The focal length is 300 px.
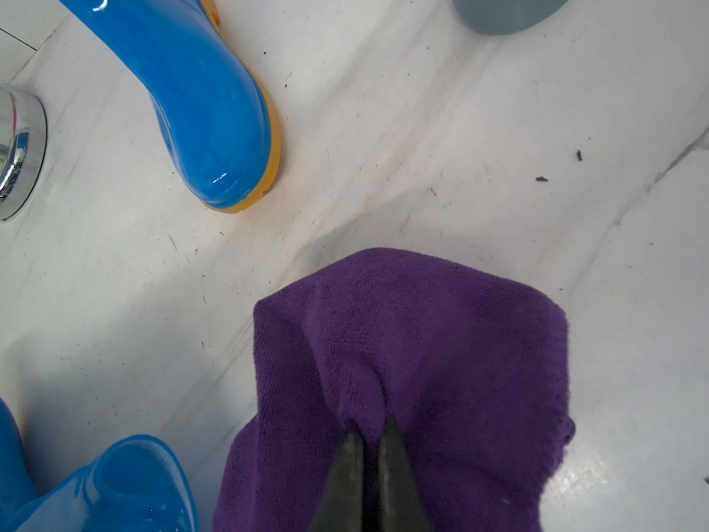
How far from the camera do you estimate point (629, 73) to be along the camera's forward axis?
0.148 metres

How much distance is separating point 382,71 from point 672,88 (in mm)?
160

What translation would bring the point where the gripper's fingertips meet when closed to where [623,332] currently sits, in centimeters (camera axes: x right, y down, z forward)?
(12.4, -2.0, 4.1)

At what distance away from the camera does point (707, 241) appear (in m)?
0.127

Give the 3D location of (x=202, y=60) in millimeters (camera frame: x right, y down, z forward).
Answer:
(-94, -119, 192)

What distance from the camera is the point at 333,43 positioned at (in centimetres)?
22.1

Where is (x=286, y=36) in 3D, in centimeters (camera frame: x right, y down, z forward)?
(-5.3, -16.9, 24.0)

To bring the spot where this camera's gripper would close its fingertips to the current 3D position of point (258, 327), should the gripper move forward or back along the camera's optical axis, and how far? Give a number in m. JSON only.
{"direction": "forward", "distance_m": 0.024}

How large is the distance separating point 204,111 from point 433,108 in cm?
14.5

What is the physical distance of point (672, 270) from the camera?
13.1cm

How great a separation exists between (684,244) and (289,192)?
8.94 inches

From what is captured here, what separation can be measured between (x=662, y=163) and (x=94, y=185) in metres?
0.450

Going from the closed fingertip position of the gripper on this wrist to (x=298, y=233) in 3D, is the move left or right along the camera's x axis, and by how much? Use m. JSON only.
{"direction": "left", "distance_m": 0.046}

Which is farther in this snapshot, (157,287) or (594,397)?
(157,287)

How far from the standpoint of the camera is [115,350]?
0.903ft

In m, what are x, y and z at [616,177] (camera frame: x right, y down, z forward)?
(0.135, -0.042, 0.144)

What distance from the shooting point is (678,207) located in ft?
0.436

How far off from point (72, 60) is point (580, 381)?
0.557 meters

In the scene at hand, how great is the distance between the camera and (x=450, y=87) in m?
0.185

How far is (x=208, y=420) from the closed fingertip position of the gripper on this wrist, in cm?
18.3

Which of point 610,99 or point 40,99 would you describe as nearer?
point 610,99

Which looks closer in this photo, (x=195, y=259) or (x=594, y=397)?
(x=594, y=397)

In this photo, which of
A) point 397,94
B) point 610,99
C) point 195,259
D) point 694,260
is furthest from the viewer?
point 195,259

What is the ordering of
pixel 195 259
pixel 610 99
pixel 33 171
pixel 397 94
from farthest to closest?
1. pixel 33 171
2. pixel 195 259
3. pixel 397 94
4. pixel 610 99

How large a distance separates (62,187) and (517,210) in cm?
44.1

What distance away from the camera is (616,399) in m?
0.134

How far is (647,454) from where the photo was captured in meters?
0.127
